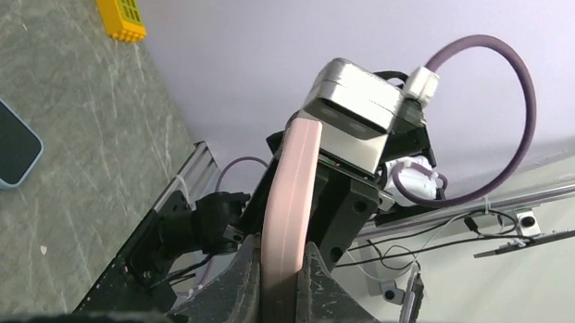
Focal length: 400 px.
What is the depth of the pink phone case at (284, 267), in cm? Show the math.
Real size ~ 1.0 cm
Edge pixels: (261, 264), (299, 269)
Apparent size = sqrt((299 - 261)**2 + (269 - 264)**2) = 38 px
Distance = focal length * real size / apparent size = 400 * 1.0 / 38 = 10.5 cm
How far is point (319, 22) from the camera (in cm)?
71.1
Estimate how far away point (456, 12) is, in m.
0.711
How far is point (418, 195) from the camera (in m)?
0.531
